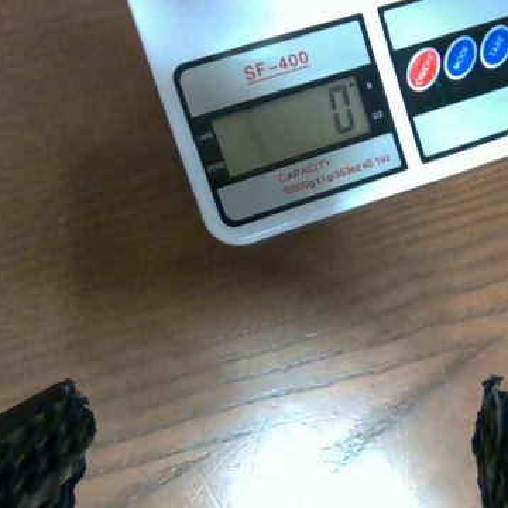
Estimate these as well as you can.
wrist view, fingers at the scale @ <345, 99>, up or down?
up

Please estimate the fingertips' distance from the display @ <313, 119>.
approximately 10.1 centimetres

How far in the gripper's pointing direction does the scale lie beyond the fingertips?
approximately 9.4 centimetres

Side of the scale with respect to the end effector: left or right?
right

